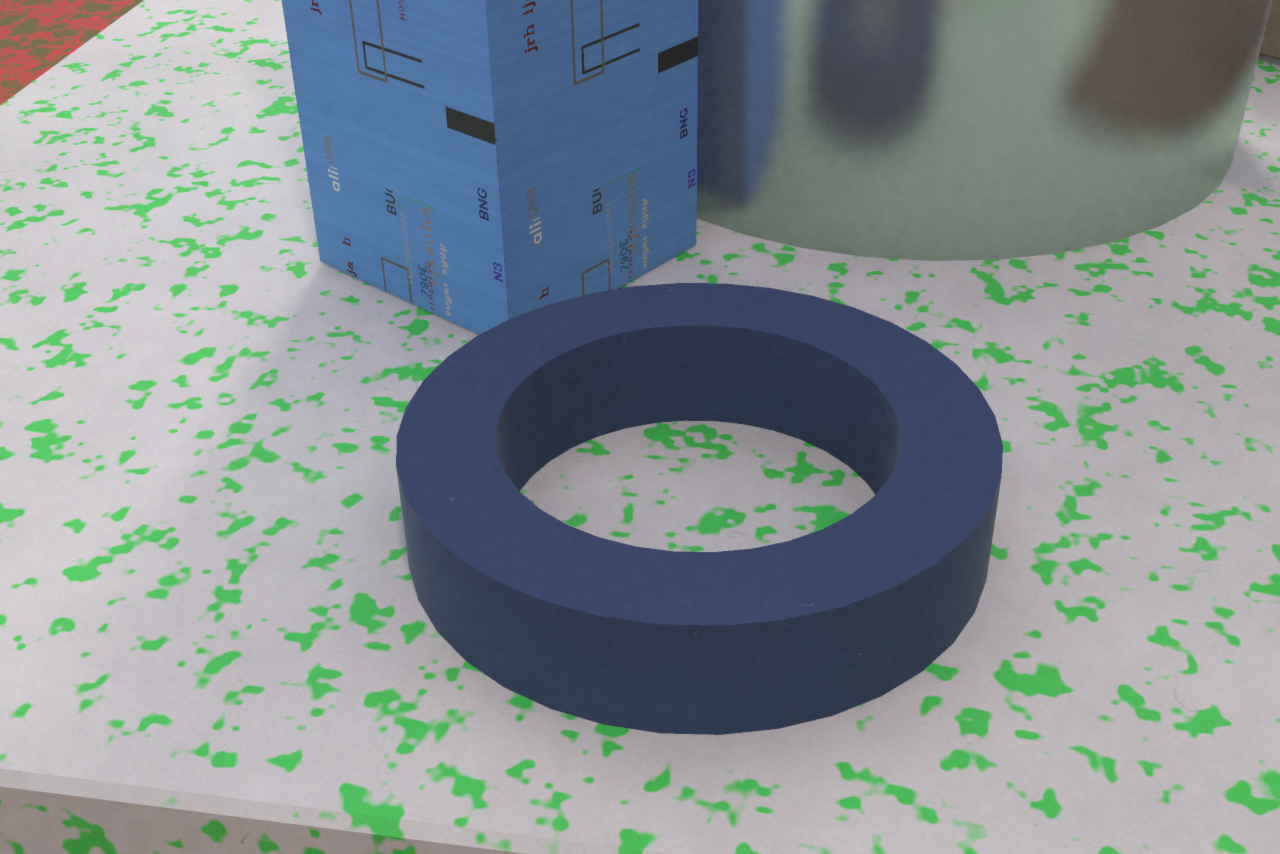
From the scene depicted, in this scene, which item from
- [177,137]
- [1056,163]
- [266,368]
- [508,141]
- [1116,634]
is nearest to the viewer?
[1116,634]

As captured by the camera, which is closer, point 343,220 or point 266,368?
point 266,368

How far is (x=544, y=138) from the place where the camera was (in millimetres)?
338

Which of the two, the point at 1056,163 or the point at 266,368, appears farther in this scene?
the point at 1056,163

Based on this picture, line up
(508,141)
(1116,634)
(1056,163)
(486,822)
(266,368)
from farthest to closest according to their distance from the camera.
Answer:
(1056,163) > (266,368) > (508,141) > (1116,634) > (486,822)

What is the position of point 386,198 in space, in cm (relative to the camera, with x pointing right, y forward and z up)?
(-6.1, 36.2, 5.5)

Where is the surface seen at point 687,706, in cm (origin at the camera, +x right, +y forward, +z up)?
(0.8, 24.9, -4.6)

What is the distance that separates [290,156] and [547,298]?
13.4 cm

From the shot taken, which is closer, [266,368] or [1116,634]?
[1116,634]

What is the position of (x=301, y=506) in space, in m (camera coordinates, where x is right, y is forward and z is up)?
(-0.069, 0.307, -0.016)

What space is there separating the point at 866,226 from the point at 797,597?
0.17 metres

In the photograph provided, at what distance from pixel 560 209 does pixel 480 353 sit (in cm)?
5.7

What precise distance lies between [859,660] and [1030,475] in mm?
80

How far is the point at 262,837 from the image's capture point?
24.3cm

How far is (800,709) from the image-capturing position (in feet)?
0.83

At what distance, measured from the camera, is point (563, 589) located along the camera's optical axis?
9.71 inches

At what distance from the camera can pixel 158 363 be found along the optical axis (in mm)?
354

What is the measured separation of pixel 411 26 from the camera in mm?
328

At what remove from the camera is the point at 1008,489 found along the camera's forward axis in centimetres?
30.8

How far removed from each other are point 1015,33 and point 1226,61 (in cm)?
7.1

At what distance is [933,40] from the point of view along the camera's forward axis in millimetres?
357

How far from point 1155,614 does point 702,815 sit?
0.315 feet

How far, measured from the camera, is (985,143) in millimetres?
372
